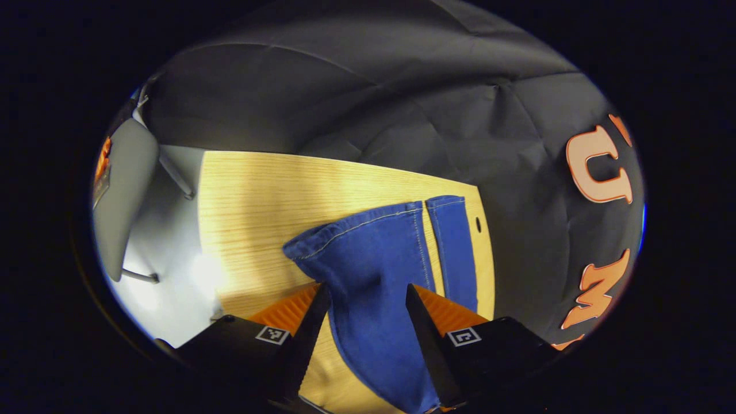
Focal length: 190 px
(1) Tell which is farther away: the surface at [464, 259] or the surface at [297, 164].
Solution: The surface at [464, 259]
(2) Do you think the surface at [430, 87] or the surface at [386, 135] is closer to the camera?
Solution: The surface at [430, 87]
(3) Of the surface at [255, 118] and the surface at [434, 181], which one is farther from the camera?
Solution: The surface at [255, 118]
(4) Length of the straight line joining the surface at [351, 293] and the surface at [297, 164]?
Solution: Approximately 6.3 inches
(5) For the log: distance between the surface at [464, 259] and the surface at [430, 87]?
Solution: Approximately 27.1 inches
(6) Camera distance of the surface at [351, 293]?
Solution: Approximately 6.8 inches
